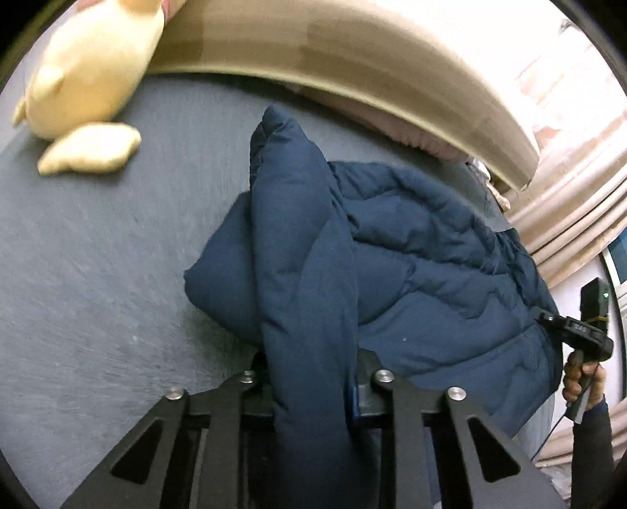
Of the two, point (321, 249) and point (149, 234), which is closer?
point (321, 249)

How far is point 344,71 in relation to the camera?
9.63 inches

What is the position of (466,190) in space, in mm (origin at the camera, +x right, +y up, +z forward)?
(510, 254, 648)

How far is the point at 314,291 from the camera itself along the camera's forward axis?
0.313 ft

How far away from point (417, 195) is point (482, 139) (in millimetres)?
317

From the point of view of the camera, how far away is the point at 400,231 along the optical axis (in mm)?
203

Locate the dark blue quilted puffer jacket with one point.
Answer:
[412,251]

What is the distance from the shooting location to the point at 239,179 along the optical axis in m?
0.232

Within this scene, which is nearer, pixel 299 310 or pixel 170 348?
pixel 299 310

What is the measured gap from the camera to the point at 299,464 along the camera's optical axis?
65 mm

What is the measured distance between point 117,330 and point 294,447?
0.142 metres

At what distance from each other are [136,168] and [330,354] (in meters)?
0.240

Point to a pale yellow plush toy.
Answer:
(90, 74)

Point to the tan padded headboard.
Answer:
(353, 51)

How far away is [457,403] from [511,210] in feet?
5.581

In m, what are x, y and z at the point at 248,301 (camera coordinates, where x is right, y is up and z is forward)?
(-0.026, -0.014, 0.096)

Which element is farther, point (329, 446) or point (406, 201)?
point (406, 201)

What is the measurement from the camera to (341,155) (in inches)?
13.73

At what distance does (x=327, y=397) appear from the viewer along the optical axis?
0.078m

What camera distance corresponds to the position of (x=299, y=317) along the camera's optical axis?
8.7 cm

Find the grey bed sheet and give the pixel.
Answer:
(98,255)
